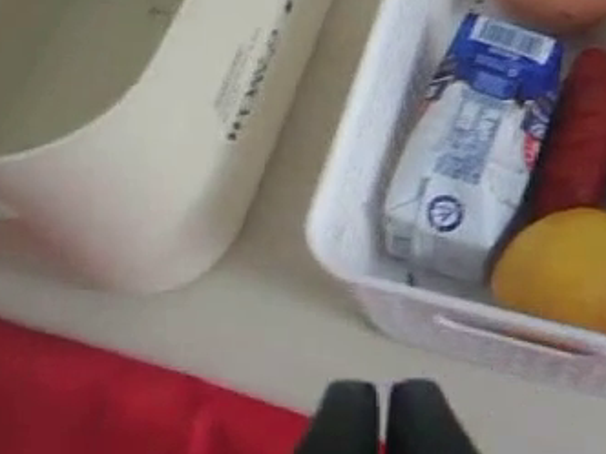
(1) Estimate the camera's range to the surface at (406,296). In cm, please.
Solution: 28.6 cm
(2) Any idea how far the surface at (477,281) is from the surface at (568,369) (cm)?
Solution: 5.1 cm
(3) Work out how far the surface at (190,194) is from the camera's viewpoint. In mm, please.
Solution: 334 mm
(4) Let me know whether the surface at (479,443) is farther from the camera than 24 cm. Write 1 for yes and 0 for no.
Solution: 1
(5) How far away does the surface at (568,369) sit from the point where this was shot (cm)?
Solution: 31.8 cm
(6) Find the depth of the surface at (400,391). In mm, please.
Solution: 112 mm
